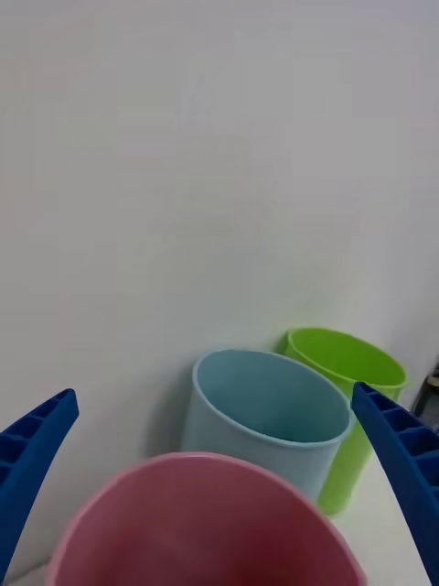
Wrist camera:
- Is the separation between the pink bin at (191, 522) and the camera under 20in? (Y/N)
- Y
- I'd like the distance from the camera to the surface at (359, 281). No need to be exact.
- 24in or so.
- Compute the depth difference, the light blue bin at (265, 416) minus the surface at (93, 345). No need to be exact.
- Roughly 6in.
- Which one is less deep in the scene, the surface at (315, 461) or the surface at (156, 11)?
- The surface at (156, 11) is closer.
